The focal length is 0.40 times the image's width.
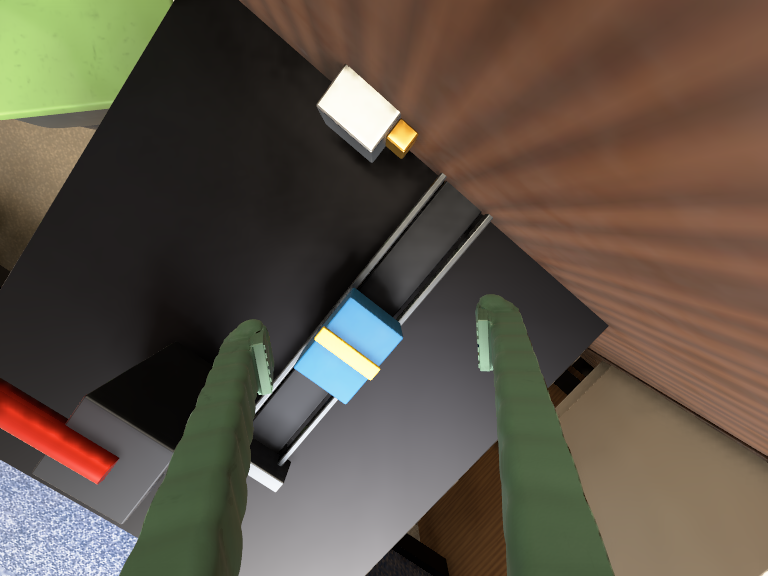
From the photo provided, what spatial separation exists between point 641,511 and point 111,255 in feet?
2.545

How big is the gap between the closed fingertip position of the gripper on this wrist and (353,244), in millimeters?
151

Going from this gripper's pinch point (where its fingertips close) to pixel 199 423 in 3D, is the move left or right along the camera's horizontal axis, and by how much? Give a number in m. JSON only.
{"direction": "left", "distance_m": 0.059}

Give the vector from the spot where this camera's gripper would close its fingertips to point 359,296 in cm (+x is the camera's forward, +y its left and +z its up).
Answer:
(9.2, 1.7, 2.4)

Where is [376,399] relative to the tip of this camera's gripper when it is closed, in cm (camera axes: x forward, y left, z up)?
(16.4, 0.2, -10.2)

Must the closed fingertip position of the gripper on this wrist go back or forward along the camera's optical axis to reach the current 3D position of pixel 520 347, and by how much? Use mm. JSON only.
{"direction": "back", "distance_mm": 79}

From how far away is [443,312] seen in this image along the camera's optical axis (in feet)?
1.229

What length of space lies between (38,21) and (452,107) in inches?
28.12

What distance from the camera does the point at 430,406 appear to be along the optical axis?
1.307ft

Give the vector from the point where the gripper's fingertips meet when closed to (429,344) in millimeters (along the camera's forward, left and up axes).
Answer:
(151, -60, -33)

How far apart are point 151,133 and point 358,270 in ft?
0.815

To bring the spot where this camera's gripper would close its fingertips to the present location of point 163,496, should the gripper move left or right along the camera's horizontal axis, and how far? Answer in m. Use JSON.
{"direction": "left", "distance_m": 0.050}

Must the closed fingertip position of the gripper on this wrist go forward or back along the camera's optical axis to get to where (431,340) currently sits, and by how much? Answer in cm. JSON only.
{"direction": "forward", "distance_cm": 15.0}

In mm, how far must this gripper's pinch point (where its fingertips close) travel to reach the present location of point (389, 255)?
139

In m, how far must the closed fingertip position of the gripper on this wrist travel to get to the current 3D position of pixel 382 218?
0.161

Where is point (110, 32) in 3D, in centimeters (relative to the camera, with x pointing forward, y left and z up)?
(50.6, 42.1, 39.3)

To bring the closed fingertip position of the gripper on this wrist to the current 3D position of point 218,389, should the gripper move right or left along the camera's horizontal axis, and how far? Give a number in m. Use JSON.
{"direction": "left", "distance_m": 0.064}

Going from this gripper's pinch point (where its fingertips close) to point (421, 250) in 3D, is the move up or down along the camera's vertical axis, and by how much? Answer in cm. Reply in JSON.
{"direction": "up", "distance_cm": 7.3}

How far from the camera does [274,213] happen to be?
0.349 meters

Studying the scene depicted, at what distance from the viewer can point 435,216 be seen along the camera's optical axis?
1.131 feet
